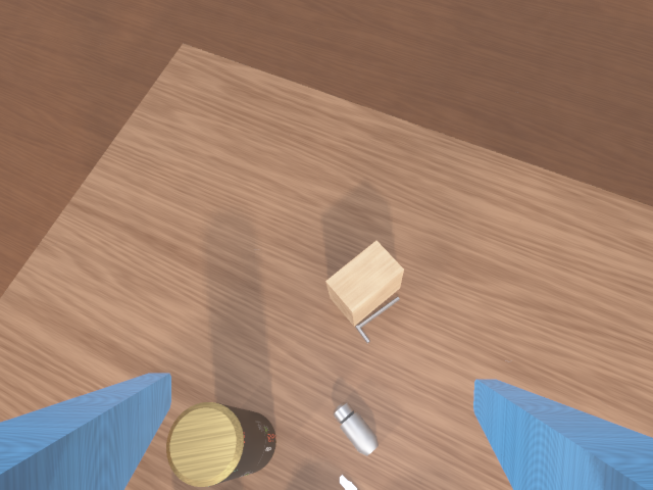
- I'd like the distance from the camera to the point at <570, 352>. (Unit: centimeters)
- 45.8 cm
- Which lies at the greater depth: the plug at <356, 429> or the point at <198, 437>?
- the plug at <356, 429>
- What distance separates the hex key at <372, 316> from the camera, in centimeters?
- 48.2 cm
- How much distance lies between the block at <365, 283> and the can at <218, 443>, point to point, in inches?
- 7.2 in
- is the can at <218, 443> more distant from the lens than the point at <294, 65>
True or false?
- false
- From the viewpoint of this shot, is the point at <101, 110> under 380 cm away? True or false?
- true
